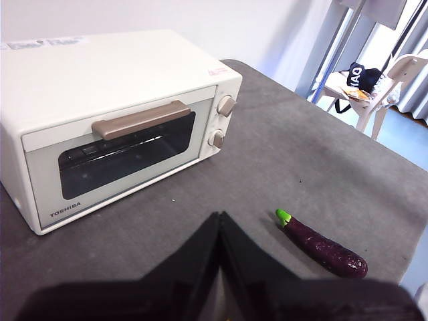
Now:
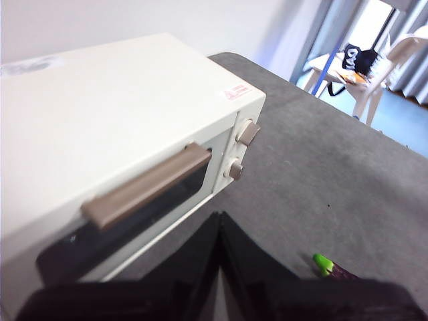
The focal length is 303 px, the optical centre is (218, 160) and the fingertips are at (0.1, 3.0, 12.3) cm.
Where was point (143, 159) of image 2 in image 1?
[139, 102]
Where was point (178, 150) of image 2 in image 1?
[166, 103]
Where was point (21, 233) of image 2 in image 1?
[48, 130]
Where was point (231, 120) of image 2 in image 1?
[211, 91]
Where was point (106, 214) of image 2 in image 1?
[109, 129]
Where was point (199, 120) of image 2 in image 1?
[184, 85]
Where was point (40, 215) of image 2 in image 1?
[61, 121]
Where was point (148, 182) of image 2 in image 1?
[141, 117]
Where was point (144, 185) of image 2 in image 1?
[138, 118]
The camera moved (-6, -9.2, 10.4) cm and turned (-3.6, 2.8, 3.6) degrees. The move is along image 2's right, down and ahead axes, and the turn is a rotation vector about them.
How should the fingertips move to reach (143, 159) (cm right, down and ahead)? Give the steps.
In image 1: (139, 102)
Lens distortion: small
Without the rotation = (139, 102) rotated by (3.6, -2.8, -3.6) degrees = (118, 87)
Shift in y = 87 − 159 = -72 px
Pixels from centre = 87 − 160 = -73 px
Depth = (focal length × move down − pixels from centre × move ahead) / shift = (303 × (-9.2) − (-73) × 10.4) / (-72) = (-2787.6 − (-759.2)) / (-72) = -2028.4 / (-72) = 28.2 cm
Right of the camera = (x − centre x) × depth / focal length = (143 − 218) × 28.2 / 303 = -7.0 cm
Down from the camera = (y − centre y) × depth / focal length = (159 − 160) × 28.2 / 303 = -0.1 cm
Offset = (right, down, depth) − fingertips = (-7.0, -0.1, 28.2) − (0.1, 3.0, 12.3) = (-7.1, -3.1, 15.9) cm
Between the fingers? no
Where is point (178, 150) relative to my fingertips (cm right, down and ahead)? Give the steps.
In image 1: (166, 103)
Lens distortion: small
Without the rotation = (166, 103) rotated by (3.6, -2.8, -3.6) degrees = (146, 86)
Shift in y = 86 − 150 = -64 px
Pixels from centre = 86 − 160 = -74 px
Depth = (focal length × move down − pixels from centre × move ahead) / shift = (303 × (-9.2) − (-74) × 10.4) / (-64) = (-2787.6 − (-769.6)) / (-64) = -2018 / (-64) = 31.5 cm
Right of the camera = (x − centre x) × depth / focal length = (178 − 218) × 31.5 / 303 = -4.2 cm
Down from the camera = (y − centre y) × depth / focal length = (150 − 160) × 31.5 / 303 = -1.0 cm
Offset = (right, down, depth) − fingertips = (-4.2, -1.0, 31.5) − (0.1, 3.0, 12.3) = (-4.3, -4.0, 19.2) cm
Between the fingers? no
